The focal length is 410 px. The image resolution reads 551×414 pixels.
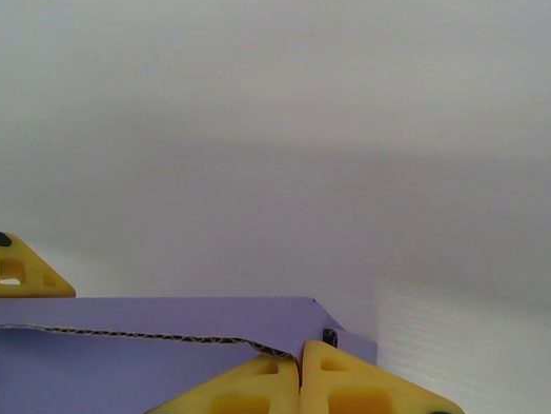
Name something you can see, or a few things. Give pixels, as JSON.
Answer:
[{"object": "box", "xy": [114, 366]}]

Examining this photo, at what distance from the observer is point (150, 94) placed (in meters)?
0.292

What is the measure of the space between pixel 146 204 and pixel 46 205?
8.5 centimetres

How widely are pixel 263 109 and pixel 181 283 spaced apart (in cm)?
11.6

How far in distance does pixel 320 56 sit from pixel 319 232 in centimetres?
11.1

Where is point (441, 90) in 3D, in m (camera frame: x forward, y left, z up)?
(0.220, -0.090, 0.064)

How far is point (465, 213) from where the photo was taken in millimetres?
198

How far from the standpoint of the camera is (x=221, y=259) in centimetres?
23.7

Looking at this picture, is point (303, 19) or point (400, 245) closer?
point (400, 245)

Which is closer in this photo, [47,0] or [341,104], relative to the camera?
[341,104]

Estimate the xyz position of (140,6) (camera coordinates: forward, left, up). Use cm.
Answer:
(32.1, 10.4, 15.4)

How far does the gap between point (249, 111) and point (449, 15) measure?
0.423ft

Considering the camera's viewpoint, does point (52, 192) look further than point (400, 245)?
Yes

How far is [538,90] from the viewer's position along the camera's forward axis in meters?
0.202

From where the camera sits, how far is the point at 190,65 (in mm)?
286

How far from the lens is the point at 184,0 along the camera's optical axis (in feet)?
1.007

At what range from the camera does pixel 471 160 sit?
204 millimetres

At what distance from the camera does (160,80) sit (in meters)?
0.292
